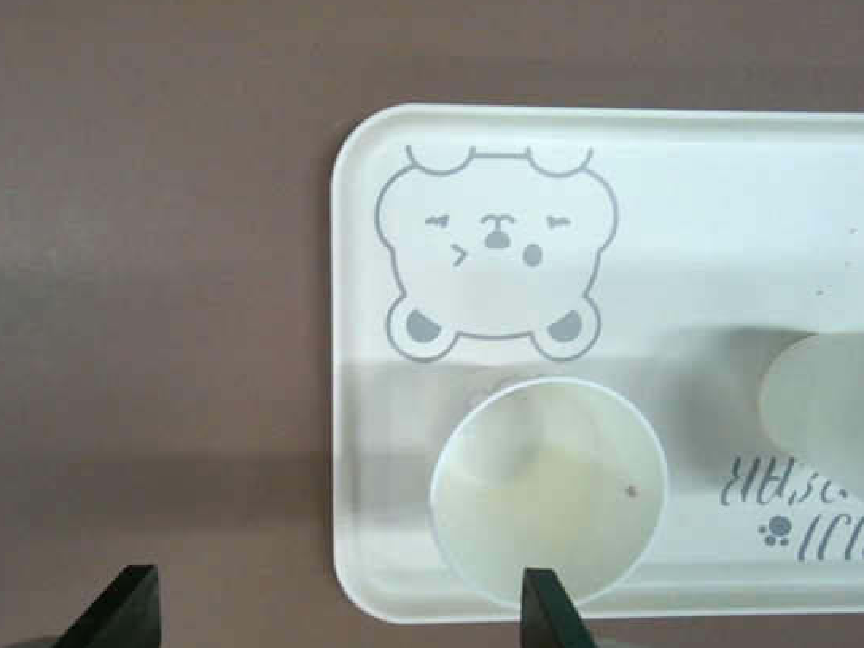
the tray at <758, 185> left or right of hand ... right
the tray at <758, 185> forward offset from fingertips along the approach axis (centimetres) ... 10.9
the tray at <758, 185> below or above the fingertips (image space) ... above
